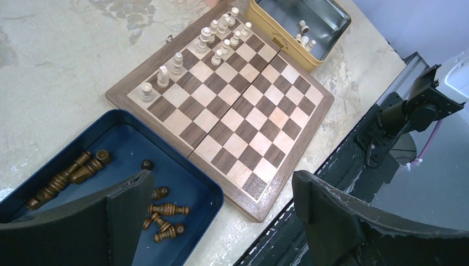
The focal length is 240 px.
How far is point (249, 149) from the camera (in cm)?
37.0
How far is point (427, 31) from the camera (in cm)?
61.2
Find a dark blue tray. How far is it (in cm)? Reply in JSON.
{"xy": [118, 134], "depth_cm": 33.0}
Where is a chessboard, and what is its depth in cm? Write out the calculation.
Location: (236, 111)
Edge pixels: (163, 47), (298, 160)
Size in pixels = sqrt((298 - 163)^2 + (160 - 47)^2) = 176 px
Physical size: about 28.5 cm
Depth = focal length * physical size / size in pixels = 240 * 28.5 / 176 = 38.9 cm
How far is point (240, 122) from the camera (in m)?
0.379
